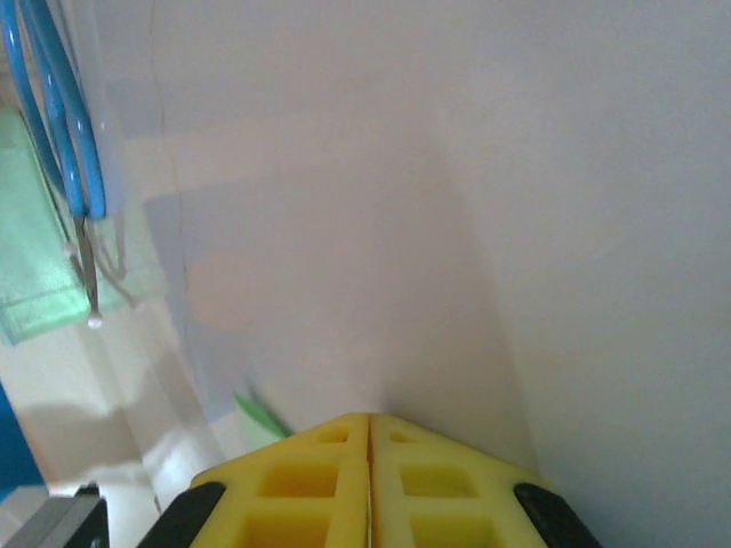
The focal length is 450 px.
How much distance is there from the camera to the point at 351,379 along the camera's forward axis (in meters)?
0.099

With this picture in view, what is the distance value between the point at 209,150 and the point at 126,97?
7.1 cm

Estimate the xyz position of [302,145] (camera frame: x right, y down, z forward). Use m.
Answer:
(-0.012, -0.024, 0.085)

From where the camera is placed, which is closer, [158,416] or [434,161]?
[434,161]

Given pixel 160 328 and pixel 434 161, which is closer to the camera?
pixel 434 161

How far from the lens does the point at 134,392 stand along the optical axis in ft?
1.608

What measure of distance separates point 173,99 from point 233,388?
0.105 metres

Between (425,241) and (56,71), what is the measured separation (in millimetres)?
224

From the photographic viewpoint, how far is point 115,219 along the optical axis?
0.826 feet

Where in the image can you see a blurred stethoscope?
(63,114)

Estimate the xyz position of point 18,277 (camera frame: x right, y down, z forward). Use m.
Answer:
(-0.370, 0.004, 0.478)

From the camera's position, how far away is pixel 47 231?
487 mm

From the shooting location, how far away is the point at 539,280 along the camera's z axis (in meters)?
0.054

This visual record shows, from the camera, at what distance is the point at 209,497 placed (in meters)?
0.061

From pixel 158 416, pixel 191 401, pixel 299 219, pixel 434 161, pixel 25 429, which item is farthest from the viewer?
pixel 25 429

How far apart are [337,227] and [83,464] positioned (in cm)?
81.9

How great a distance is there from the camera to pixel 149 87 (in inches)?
5.54

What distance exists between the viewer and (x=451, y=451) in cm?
7.3
